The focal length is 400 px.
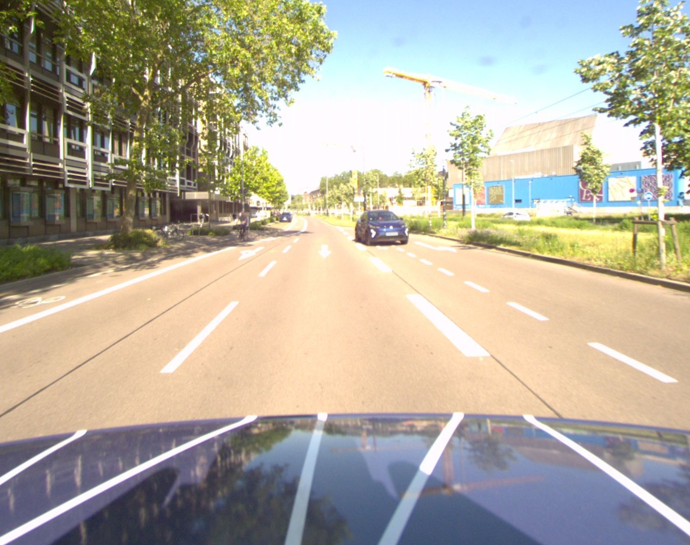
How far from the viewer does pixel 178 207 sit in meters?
48.3

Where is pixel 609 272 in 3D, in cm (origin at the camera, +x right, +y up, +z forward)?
(575, 7, 922)

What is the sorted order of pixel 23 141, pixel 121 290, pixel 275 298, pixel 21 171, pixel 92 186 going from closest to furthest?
1. pixel 275 298
2. pixel 121 290
3. pixel 23 141
4. pixel 21 171
5. pixel 92 186

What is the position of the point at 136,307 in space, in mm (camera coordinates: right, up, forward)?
(-3959, -634, 7549)

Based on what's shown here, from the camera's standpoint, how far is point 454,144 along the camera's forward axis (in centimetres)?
1954

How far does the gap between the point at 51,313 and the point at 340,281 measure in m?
5.82

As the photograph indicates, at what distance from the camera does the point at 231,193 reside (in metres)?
38.6

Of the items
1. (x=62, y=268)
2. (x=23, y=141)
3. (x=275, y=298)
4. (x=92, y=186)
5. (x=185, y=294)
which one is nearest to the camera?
(x=275, y=298)

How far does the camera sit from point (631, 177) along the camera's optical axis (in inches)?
2904

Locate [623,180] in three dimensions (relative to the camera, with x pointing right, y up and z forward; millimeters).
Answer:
(50784, 17139, 74988)

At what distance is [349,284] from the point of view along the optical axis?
9.27m

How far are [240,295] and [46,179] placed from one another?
19.0 meters

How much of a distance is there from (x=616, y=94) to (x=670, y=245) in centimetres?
379

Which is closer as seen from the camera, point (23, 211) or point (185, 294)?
point (185, 294)

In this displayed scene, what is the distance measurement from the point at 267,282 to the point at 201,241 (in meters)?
15.5

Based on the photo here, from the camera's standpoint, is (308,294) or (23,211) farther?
(23,211)

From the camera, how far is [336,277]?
10.2 meters

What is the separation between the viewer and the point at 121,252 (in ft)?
55.0

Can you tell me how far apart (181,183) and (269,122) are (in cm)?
3108

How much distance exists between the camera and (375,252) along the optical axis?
15.8 metres

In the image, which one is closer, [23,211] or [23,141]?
[23,141]

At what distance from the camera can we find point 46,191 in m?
20.2

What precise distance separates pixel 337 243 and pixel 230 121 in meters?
7.88
